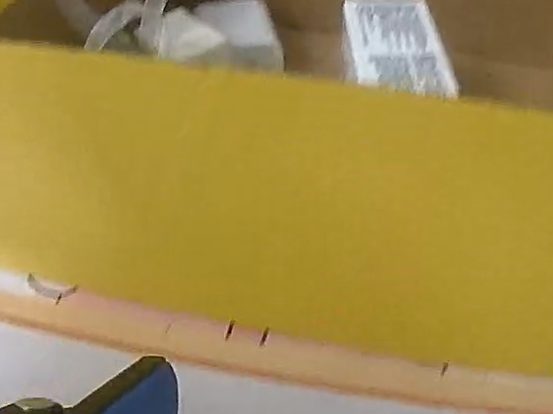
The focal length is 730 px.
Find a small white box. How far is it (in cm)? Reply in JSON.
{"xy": [389, 36], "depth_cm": 32.9}
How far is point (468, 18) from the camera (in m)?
0.403
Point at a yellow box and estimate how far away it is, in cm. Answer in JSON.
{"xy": [302, 203], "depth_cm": 22.1}
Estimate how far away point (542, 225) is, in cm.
21.0
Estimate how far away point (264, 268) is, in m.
0.248
